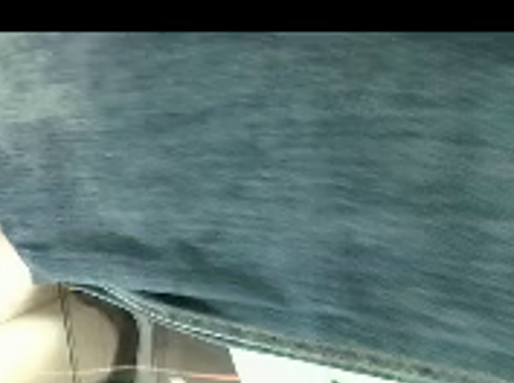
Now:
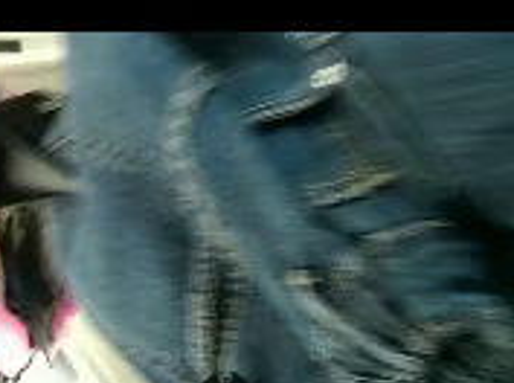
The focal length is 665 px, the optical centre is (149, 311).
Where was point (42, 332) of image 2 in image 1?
out of view
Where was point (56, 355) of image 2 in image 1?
out of view
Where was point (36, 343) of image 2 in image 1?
out of view
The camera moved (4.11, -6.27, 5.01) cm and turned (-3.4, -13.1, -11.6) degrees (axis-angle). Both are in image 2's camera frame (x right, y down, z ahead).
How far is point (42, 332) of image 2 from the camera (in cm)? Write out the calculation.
Match in image 1: out of view, so can't triangulate
Depth by eye: about 96.4 cm
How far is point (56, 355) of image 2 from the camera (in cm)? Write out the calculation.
Match in image 1: out of view, so can't triangulate
Depth by eye: about 94.6 cm
